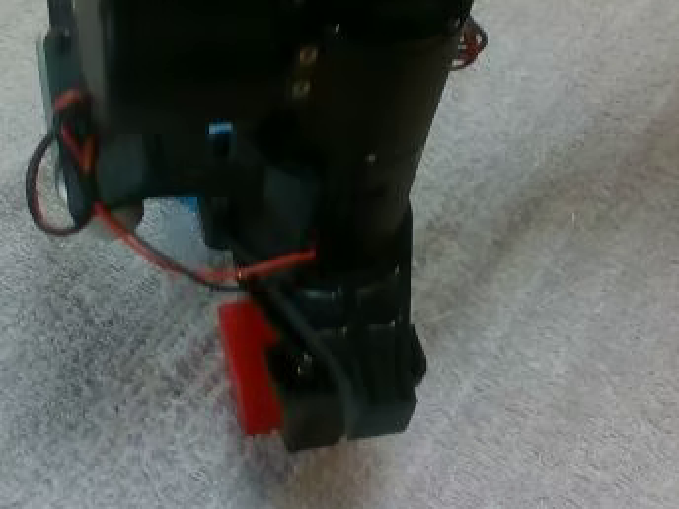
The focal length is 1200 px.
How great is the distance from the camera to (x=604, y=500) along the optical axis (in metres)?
0.456

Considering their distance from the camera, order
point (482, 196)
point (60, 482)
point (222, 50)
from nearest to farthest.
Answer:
point (222, 50)
point (60, 482)
point (482, 196)

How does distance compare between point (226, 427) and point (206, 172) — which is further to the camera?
point (226, 427)

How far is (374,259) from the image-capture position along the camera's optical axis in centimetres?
38.1

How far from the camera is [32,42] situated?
0.615 metres

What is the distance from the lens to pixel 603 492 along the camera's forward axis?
45.8 cm

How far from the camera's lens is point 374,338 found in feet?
1.261

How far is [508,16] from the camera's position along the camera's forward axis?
0.631 metres

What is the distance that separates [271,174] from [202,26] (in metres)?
0.076

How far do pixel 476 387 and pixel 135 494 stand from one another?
14.1cm

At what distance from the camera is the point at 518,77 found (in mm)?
602

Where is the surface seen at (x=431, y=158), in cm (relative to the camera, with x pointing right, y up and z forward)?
(4.3, 4.5, 56.7)

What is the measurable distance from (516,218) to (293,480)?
16.4cm

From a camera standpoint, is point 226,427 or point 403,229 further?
point 226,427

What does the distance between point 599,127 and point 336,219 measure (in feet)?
0.847

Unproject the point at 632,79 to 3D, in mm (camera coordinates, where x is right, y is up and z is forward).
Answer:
(146, 87, 602)

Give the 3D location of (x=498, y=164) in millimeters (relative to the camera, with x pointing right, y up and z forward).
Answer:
(75, 42, 565)

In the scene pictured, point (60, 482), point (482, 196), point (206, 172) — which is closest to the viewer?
point (206, 172)

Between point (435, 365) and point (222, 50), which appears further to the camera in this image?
point (435, 365)

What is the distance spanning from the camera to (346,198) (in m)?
0.354

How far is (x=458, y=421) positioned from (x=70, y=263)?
0.182m

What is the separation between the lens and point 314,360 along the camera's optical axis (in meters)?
0.385

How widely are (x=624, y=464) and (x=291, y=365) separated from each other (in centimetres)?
14.9
